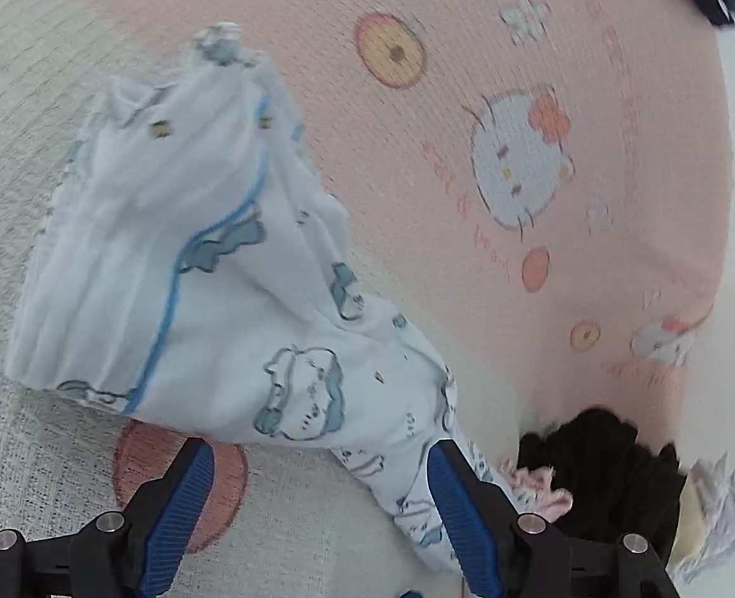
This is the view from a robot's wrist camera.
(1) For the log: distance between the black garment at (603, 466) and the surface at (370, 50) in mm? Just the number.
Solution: 476
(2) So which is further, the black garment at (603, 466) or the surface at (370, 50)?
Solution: black garment at (603, 466)
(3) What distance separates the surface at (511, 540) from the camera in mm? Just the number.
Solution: 71
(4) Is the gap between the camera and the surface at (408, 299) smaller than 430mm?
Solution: Yep.
